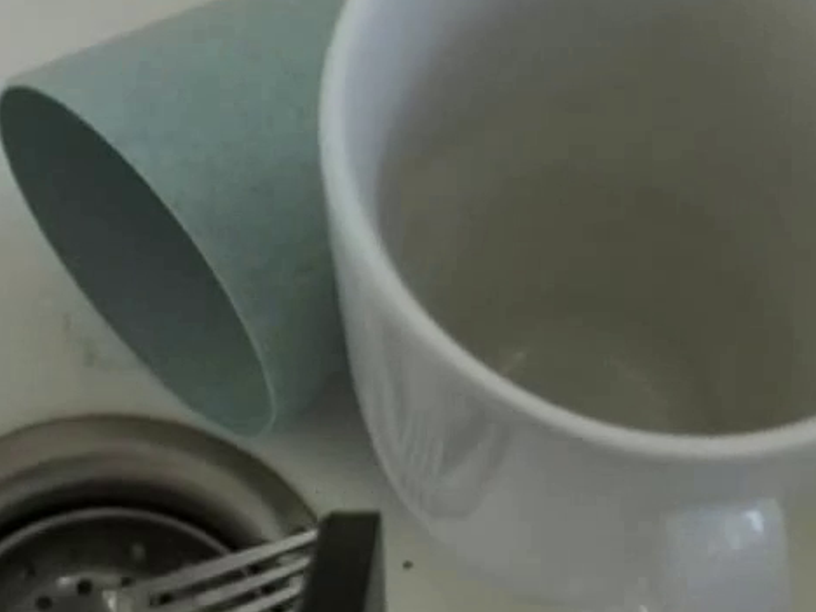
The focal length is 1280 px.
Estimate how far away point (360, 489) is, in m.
0.30
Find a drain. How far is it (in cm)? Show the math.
Position in the image: (86, 503)
Endpoints: (3, 436), (66, 595)
Span in pixels = sqrt((66 - 3)**2 + (595 - 436)**2) = 171 px
Real span ~ 3.9 cm
Distance = focal length * real span / span in pixels = 1280 * 3.9 / 171 = 29.2 cm
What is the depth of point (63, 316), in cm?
30.2
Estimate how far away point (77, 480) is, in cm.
28.9
